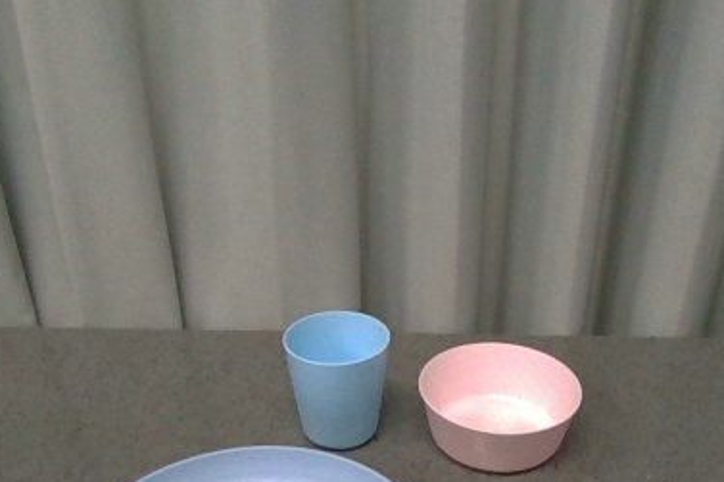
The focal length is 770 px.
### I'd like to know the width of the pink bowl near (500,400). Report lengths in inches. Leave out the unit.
4.4

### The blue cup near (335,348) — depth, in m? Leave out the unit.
0.591

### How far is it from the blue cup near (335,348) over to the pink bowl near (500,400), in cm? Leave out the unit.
14.1

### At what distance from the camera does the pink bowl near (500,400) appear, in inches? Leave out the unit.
24.3

